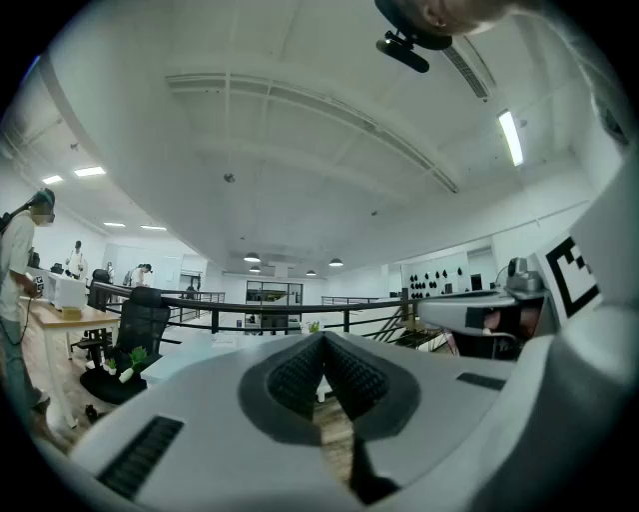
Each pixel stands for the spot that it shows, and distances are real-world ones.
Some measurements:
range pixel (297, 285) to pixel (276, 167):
7.09 meters
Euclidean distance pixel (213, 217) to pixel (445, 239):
6.31 meters
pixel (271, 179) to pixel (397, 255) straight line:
4.11 meters
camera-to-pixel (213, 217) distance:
3.78 meters
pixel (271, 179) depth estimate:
3.04 meters
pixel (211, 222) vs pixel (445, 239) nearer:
pixel (445, 239)
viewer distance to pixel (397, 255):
4.36 meters
